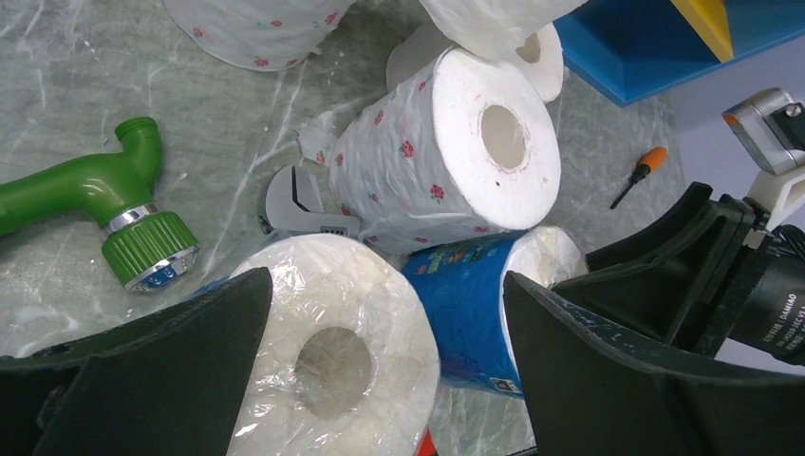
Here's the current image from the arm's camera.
How far away along the pointing direction is the blue-wrapped paper towel roll from the gripper fingertips?
Options: 6.2 cm | 26.5 cm | 12.8 cm
Answer: 6.2 cm
To center the gripper on the blue-wrapped paper towel roll, go left or right?
Options: right | left
Answer: right
lateral delta fingertips to the green pipe fitting
Options: left: 13.6 cm | right: 13.6 cm
Answer: left: 13.6 cm
Would the green pipe fitting remain out ahead of the end effector after it moves 4 cm forward?
Options: No | Yes
Answer: Yes
